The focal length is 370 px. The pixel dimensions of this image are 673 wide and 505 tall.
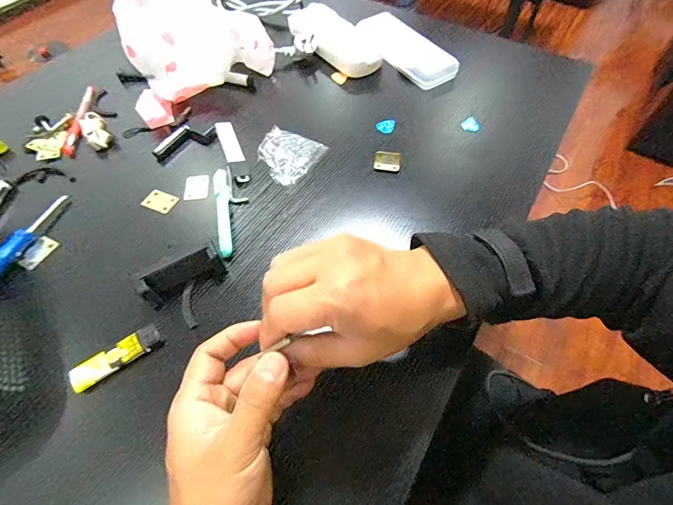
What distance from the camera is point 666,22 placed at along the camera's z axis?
5.968ft

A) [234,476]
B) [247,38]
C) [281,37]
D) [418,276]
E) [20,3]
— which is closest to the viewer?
[234,476]

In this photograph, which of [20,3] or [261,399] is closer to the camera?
[261,399]

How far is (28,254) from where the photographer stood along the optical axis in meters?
0.422

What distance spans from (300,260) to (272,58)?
46.8 cm

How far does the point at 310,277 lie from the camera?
0.224 m

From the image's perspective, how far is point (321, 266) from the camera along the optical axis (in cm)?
22.5

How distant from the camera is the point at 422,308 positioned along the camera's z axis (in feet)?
0.753

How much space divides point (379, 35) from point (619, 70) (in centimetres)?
176.0

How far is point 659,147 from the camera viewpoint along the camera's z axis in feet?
4.566

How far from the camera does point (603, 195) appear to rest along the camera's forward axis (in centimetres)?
120.8

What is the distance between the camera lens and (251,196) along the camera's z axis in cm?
45.2

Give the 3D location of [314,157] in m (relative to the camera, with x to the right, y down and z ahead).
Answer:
(-0.028, -0.127, 0.490)

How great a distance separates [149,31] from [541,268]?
2.037 feet

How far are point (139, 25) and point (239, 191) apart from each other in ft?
1.084

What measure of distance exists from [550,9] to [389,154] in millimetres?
1985

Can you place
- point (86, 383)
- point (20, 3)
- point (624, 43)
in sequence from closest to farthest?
point (86, 383) → point (624, 43) → point (20, 3)

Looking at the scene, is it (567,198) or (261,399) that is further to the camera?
(567,198)

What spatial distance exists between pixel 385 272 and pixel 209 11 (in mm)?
472

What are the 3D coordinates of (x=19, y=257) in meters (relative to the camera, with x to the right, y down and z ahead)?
(-0.343, 0.005, 0.418)

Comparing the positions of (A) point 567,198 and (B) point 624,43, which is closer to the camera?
(A) point 567,198

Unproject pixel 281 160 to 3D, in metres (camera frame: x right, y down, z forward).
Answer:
(-0.070, -0.119, 0.476)

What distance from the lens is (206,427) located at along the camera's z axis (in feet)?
0.733
